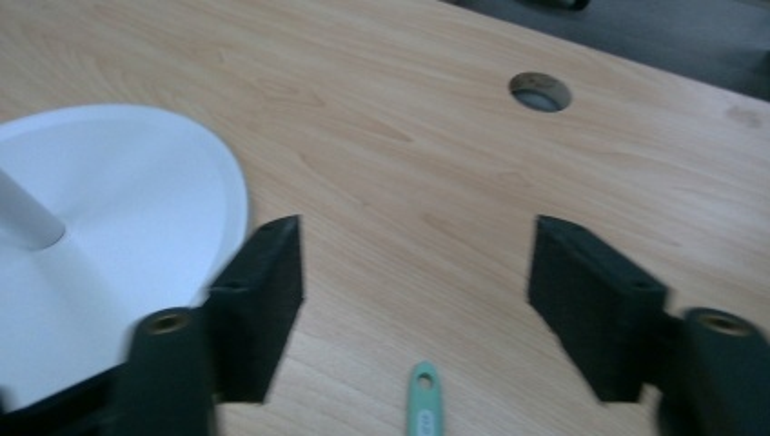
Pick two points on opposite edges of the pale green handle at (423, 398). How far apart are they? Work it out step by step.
Physical span ≈ 1.5 cm
Edges: (407, 398), (442, 398)
Apparent span = 442 − 407 = 35 px
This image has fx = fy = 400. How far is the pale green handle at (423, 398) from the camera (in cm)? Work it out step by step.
Distance = focal length × physical span ÷ apparent span = 400 × 1.5 ÷ 35 = 17.1 cm
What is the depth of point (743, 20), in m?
1.525
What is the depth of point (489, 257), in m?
0.223
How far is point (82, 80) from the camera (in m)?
0.296
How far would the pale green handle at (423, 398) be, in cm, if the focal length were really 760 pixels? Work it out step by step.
Distance = focal length × physical span ÷ apparent span = 760 × 1.5 ÷ 35 = 32.6 cm
